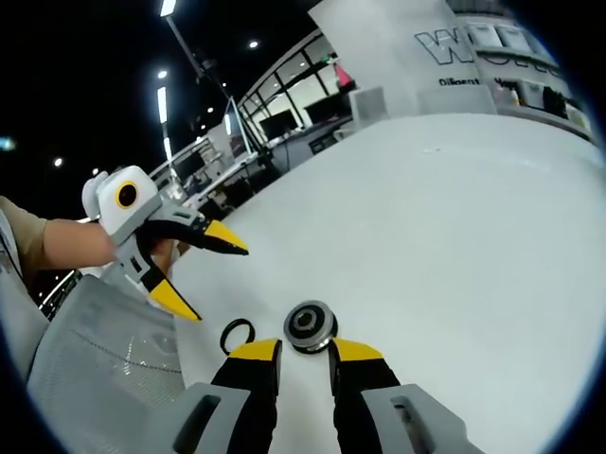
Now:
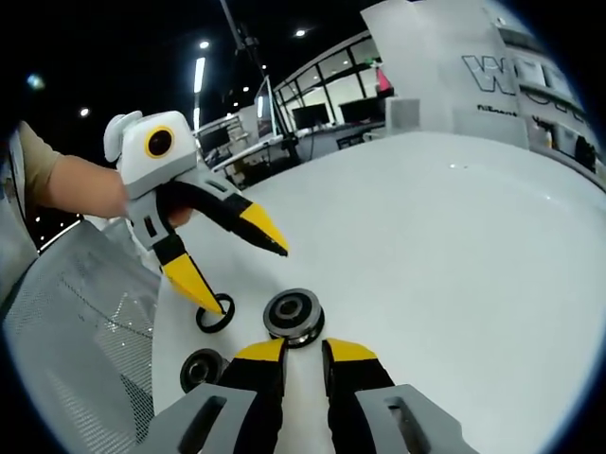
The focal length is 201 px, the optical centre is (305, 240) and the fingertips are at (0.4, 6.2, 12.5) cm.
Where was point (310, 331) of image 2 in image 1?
[326, 338]
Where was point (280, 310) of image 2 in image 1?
[298, 323]
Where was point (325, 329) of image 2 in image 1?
[339, 334]
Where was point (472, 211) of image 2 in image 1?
[451, 193]
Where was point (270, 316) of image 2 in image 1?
[290, 329]
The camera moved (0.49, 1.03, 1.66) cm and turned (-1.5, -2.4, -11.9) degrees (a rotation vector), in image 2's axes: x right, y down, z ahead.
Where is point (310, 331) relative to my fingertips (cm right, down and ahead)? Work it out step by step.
Match in image 1: (326, 338)
Lens distortion: small
Without the rotation = (326, 338) rotated by (1.5, 2.4, 11.9) degrees = (314, 335)
Parallax in x = 314 − 310 = 4 px, too small to triangulate
Depth by eye ≈ 12.3 cm
Right of the camera ≈ 0.4 cm
Down from the camera ≈ 6.1 cm
Offset = (right, down, depth) − fingertips = (0.4, 6.1, 12.3) − (0.4, 6.2, 12.5) = (0.0, -0.1, -0.2) cm
Is that point where the fingertips would close? yes
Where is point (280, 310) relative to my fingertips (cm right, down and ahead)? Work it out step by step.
Match in image 1: (298, 323)
Lens distortion: too large to triangulate
Depth by eye ≈ 13.4 cm
Right of the camera ≈ -1.7 cm
Down from the camera ≈ 4.9 cm
Offset = (right, down, depth) − fingertips = (-1.7, 4.9, 13.4) − (0.4, 6.2, 12.5) = (-2.1, -1.3, 0.9) cm
Is that point where the fingertips would close? maybe
